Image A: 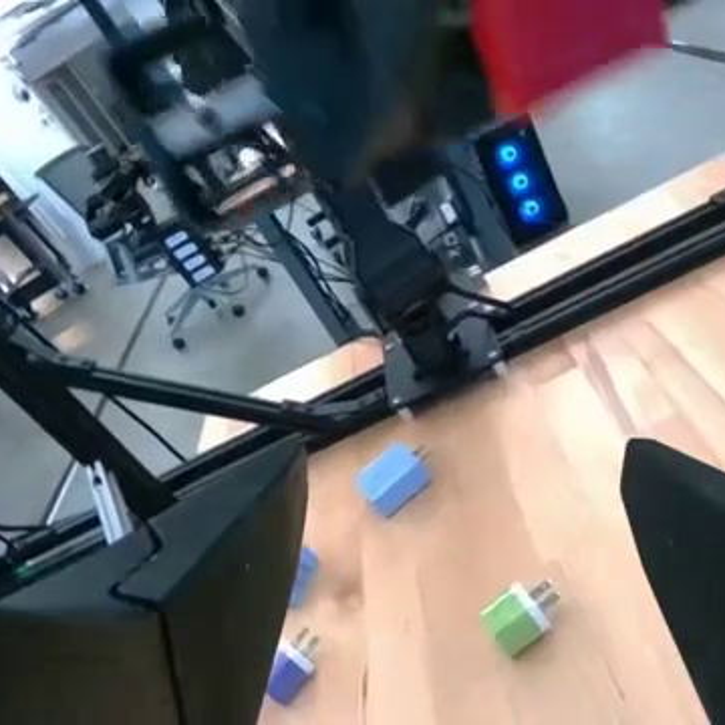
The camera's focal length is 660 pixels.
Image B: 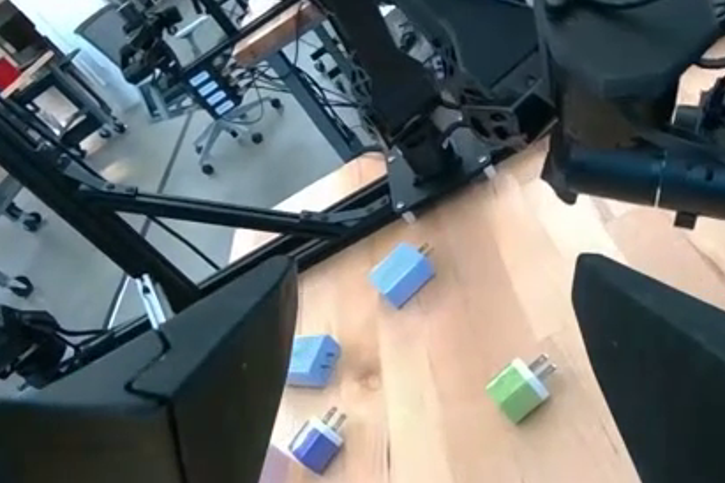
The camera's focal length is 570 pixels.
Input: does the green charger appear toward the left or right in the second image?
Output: right
